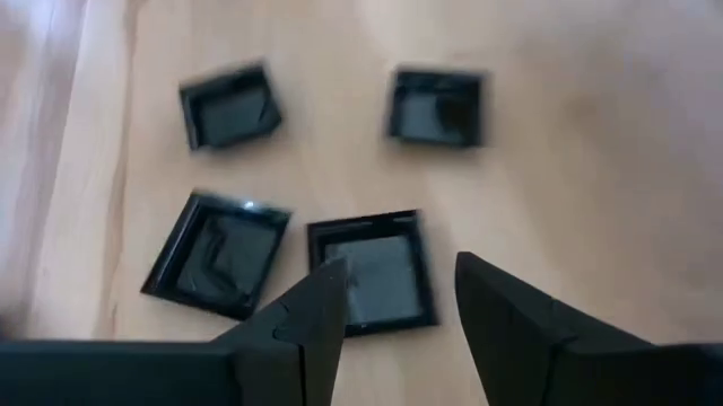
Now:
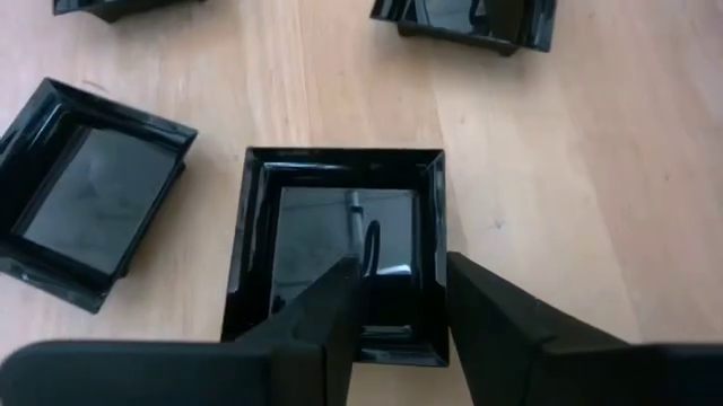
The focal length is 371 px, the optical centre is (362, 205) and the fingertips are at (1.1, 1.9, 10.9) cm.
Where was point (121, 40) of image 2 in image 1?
[225, 159]
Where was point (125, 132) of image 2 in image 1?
[242, 218]
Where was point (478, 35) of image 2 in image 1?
[445, 141]
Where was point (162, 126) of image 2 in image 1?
[269, 211]
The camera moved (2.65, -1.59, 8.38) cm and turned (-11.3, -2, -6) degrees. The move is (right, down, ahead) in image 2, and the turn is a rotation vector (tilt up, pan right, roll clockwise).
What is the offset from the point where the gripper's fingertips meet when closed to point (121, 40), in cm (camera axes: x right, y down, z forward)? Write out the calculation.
In image 1: (225, 159)
Lens distortion: small
With the camera's turn undone = (225, 159) rotated by (11.3, 2, 6) degrees = (243, 69)
Parallax in x = 243 − 121 = 122 px
Pixels from centre = 243 − 362 = -119 px
Depth = (focal length × move right − pixels from centre × move ahead) ÷ parallax = (371 × 2.65 − (-119) × 8.38) ÷ 122 = (983.15 − (-997.22)) ÷ 122 = 1980.37 ÷ 122 = 16.2 cm
Right of the camera = (x − centre x) × depth ÷ focal length = (121 − 362) × 16.2 ÷ 371 = -10.5 cm
Down from the camera = (y − centre y) × depth ÷ focal length = (40 − 205) × 16.2 ÷ 371 = -7.2 cm
Offset = (right, down, depth) − fingertips = (-10.5, -7.2, 16.2) − (1.1, 1.9, 10.9) = (-11.6, -9.1, 5.3) cm
Is that point where the fingertips would close? no
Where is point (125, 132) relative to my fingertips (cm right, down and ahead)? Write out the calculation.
In image 1: (242, 218)
Lens distortion: small
With the camera's turn undone = (242, 218) rotated by (11.3, 2, 6) degrees = (258, 133)
Parallax in x = 258 − 125 = 133 px
Pixels from centre = 258 − 362 = -104 px
Depth = (focal length × move right − pixels from centre × move ahead) ÷ parallax = (371 × 2.65 − (-104) × 8.38) ÷ 133 = (983.15 − (-871.52)) ÷ 133 = 1854.67 ÷ 133 = 13.9 cm
Right of the camera = (x − centre x) × depth ÷ focal length = (125 − 362) × 13.9 ÷ 371 = -8.9 cm
Down from the camera = (y − centre y) × depth ÷ focal length = (132 − 205) × 13.9 ÷ 371 = -2.7 cm
Offset = (right, down, depth) − fingertips = (-8.9, -2.7, 13.9) − (1.1, 1.9, 10.9) = (-10.0, -4.6, 3.0) cm
Is that point where the fingertips would close? no
